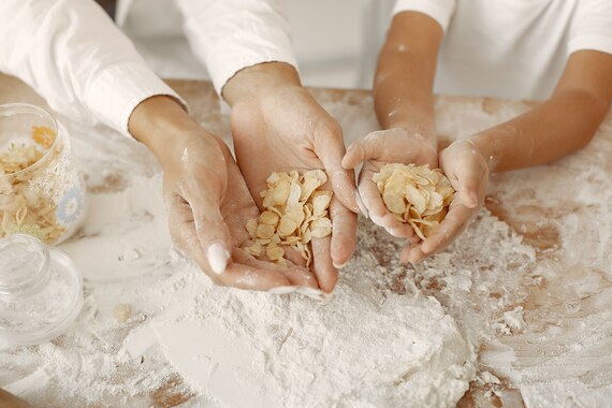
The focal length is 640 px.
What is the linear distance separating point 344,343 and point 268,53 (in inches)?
20.4

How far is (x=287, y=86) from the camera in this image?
1021mm

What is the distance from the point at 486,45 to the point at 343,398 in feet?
2.75

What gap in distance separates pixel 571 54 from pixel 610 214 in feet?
1.04

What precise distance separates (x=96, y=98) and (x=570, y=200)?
2.52ft

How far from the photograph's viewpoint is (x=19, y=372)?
2.72 ft

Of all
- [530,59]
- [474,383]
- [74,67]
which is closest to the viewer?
[474,383]

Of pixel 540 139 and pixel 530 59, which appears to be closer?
pixel 540 139

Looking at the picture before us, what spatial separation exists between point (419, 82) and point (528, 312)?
0.45 meters

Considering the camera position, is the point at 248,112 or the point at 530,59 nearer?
the point at 248,112

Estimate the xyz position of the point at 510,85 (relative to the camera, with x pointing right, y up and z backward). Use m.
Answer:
(0.45, 0.26, -1.38)

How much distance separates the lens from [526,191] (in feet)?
3.36

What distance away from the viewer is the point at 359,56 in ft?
6.95

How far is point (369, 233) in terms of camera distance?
96 cm

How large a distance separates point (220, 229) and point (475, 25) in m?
0.74

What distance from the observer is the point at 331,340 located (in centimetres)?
83

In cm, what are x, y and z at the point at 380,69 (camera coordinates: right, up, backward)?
(13, 24, -114)

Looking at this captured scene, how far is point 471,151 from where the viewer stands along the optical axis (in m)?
0.90

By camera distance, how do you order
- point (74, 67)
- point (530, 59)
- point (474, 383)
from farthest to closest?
1. point (530, 59)
2. point (74, 67)
3. point (474, 383)

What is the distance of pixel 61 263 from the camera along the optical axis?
0.90 meters

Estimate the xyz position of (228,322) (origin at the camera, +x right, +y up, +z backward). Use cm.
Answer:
(-10, -16, -86)

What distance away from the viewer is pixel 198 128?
0.98m

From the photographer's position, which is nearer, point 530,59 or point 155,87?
point 155,87
